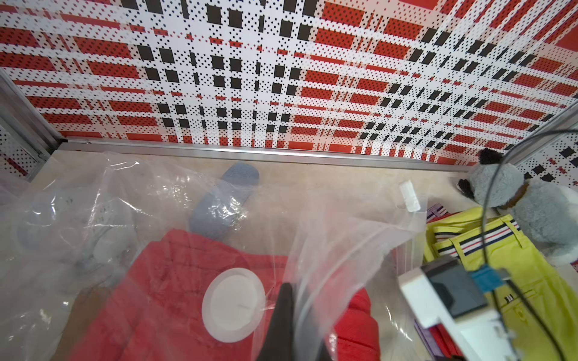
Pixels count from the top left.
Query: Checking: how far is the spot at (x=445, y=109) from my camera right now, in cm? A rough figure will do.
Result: Approx. 50 centimetres.
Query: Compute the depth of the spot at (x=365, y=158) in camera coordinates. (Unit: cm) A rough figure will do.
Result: Approx. 55 centimetres.
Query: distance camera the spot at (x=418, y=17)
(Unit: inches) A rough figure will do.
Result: Approx. 13 inches.
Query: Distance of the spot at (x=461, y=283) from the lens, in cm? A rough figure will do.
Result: Approx. 14 centimetres.
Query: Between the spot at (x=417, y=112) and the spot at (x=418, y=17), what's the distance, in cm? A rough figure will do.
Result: Approx. 22 centimetres.
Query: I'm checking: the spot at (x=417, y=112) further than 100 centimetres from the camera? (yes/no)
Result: No.
